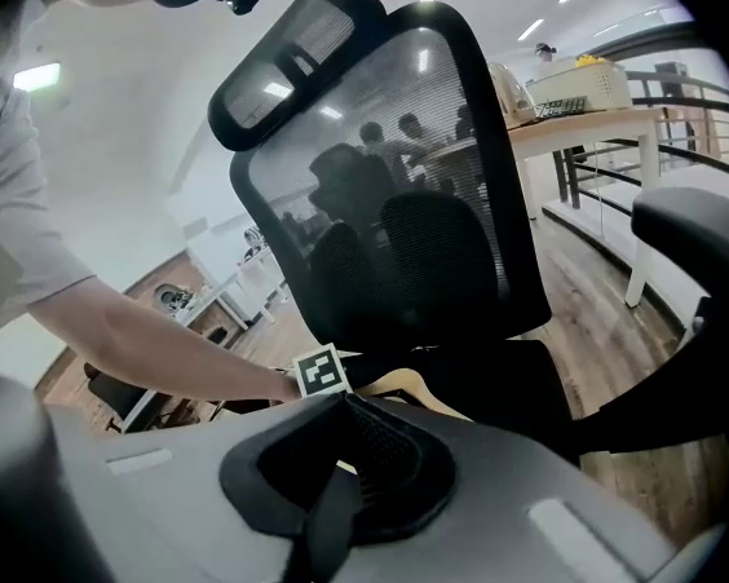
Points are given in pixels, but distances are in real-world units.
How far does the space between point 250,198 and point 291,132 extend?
0.170 meters

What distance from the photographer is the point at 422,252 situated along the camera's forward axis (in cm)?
29.3

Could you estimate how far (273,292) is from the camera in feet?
10.445

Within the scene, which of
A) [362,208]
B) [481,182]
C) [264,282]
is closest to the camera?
[481,182]

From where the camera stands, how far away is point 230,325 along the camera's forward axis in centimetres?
242.2

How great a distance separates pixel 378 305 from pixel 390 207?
17.6 cm

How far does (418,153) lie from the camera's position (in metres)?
0.232

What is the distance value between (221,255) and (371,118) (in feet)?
9.714

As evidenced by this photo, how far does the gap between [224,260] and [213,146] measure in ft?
7.140

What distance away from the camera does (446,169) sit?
0.749ft

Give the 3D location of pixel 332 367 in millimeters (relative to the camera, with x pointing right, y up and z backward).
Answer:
(-39, -97, -235)

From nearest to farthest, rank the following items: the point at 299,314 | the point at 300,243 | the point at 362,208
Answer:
the point at 362,208, the point at 300,243, the point at 299,314

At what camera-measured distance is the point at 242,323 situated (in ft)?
8.303

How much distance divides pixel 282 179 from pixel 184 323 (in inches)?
72.08

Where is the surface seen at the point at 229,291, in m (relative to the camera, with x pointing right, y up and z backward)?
(-1.878, 0.007, -2.361)

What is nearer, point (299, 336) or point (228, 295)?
point (299, 336)

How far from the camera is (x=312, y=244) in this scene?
356 millimetres

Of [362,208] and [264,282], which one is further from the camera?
[264,282]

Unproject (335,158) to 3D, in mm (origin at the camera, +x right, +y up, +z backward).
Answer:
(-42, 210, -272)

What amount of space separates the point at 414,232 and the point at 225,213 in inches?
132.68

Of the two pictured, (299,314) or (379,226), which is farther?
(299,314)

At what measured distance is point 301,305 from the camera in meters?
0.425

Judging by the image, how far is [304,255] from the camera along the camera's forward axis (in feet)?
1.221
